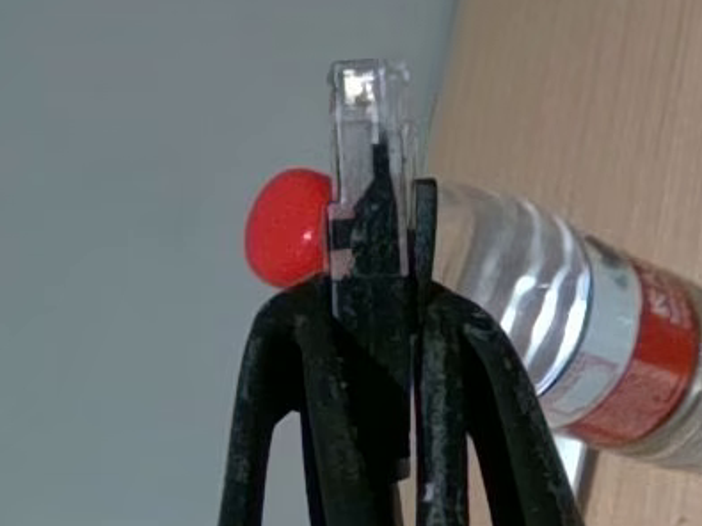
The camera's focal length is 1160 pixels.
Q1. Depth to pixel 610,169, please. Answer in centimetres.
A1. It's roughly 53.8 cm from the lens.

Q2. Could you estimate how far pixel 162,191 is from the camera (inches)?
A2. It's roughly 21.5 in from the lens.

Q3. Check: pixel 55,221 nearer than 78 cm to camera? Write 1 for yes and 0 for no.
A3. 1

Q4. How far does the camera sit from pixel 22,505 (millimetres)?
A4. 498 mm, roughly.

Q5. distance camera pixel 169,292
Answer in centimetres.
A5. Depth: 54.7 cm.

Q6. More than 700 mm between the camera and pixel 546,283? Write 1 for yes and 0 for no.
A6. 0

